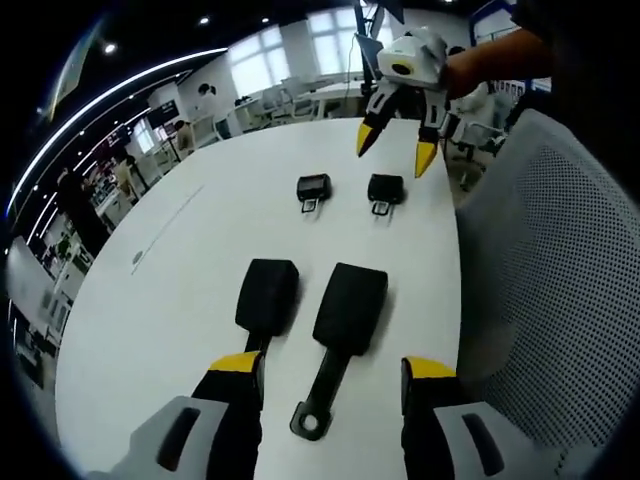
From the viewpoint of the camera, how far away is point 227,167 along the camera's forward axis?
1.613 feet

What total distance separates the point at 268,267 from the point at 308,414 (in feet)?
0.468

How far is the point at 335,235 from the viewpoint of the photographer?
26.2 centimetres

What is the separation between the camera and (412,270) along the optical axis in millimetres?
213

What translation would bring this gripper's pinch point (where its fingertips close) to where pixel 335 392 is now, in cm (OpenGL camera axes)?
(0.1, -5.7, -3.6)

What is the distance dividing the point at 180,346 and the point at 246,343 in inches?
4.07

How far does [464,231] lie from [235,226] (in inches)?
13.36

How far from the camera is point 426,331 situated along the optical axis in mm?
171

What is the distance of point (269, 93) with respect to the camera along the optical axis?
9.317ft

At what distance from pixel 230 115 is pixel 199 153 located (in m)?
2.879

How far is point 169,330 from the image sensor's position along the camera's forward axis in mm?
209

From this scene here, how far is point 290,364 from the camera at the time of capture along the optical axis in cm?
17.3

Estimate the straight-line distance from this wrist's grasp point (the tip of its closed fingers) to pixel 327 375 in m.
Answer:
0.058

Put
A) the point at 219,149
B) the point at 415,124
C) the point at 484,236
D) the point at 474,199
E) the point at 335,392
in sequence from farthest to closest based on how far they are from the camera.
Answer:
the point at 219,149 > the point at 415,124 > the point at 474,199 > the point at 484,236 > the point at 335,392

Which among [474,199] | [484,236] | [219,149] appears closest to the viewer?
[484,236]

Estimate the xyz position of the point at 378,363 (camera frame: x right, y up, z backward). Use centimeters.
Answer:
(4.2, -9.3, -16.2)

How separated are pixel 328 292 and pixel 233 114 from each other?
149.74 inches

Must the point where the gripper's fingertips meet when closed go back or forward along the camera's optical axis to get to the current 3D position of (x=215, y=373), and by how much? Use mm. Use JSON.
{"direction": "back", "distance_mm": 41}

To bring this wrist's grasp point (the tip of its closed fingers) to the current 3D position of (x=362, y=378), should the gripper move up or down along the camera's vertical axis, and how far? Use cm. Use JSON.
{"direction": "down", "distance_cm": 4.5}

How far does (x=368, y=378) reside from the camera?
0.510ft

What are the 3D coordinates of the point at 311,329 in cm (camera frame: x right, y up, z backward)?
(-1.7, -7.0, -19.2)

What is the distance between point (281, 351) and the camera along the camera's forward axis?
0.597 ft

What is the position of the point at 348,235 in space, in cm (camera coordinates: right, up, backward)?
(2.3, 2.4, -25.9)

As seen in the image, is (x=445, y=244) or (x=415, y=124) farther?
(x=415, y=124)

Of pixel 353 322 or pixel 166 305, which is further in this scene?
pixel 166 305

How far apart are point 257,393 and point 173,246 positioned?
0.360m

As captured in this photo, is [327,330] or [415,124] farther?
[415,124]
